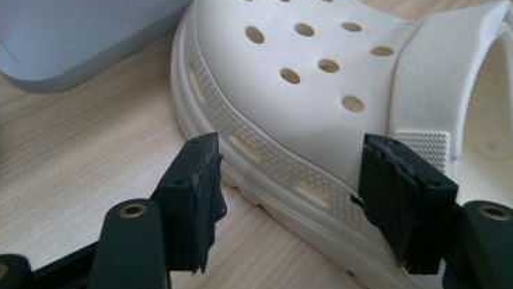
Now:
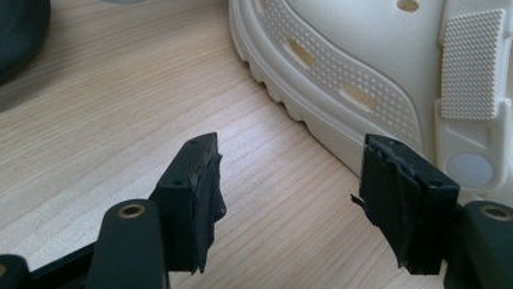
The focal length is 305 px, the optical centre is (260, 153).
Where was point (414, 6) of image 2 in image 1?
[359, 106]
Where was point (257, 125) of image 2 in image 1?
hidden
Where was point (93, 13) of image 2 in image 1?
[19, 110]
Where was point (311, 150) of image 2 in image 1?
[274, 234]
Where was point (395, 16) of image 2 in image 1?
[341, 116]
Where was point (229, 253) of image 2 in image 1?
out of view
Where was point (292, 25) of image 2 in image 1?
[234, 121]
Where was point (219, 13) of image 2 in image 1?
[162, 88]
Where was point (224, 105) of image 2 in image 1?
hidden
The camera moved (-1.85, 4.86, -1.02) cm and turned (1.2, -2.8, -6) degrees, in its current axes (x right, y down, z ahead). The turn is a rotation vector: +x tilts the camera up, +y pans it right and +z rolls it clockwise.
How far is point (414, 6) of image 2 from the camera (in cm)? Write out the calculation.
Match in image 1: (359, 106)
Lens distortion: small
Corrected for the turn = (359, 106) rotated by (-1.2, 2.8, 6) degrees = (380, 123)
Shift in y = 123 − 6 = 117 px
Pixels from centre = 123 − 153 = -30 px
Depth = (focal length × move down − pixels from centre × move ahead) ÷ shift = (305 × 4.86 − (-30) × (-1.02)) ÷ 117 = (1482.3 − 30.6) ÷ 117 = 1451.7 ÷ 117 = 12.4 cm
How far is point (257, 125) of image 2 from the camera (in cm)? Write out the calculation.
Match in image 1: hidden, so can't triangulate
Estimated depth ≈ 16.9 cm
